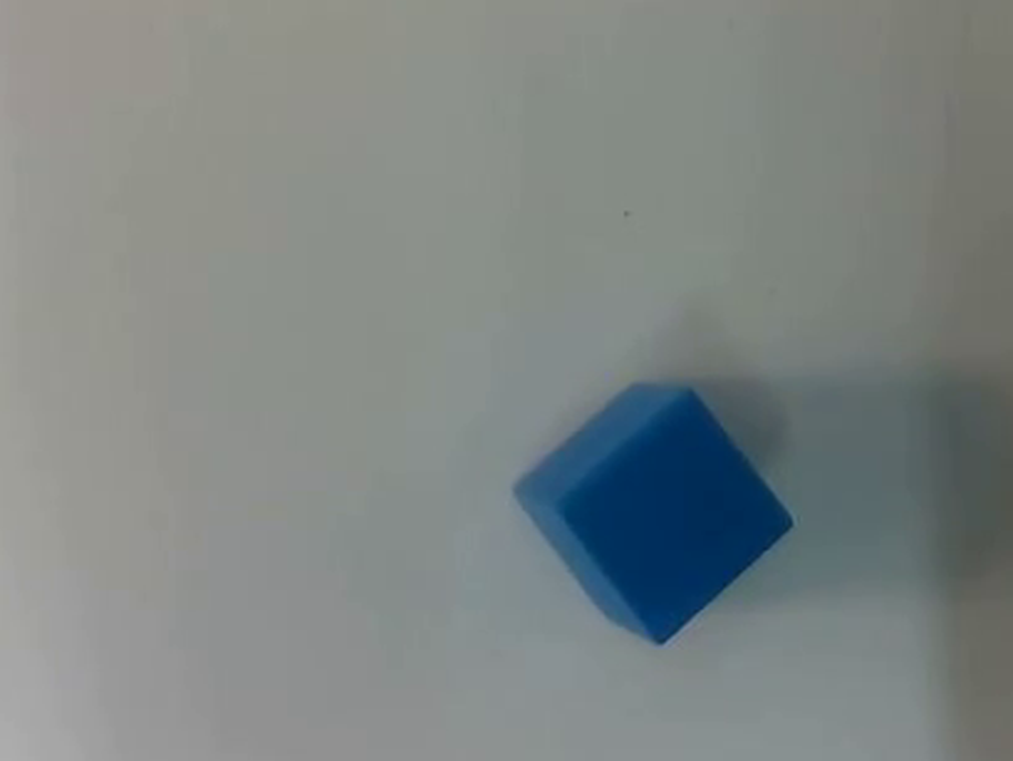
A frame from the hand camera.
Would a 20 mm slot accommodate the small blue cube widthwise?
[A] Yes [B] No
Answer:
[B] No
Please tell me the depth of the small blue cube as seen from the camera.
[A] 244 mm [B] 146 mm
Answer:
[A] 244 mm
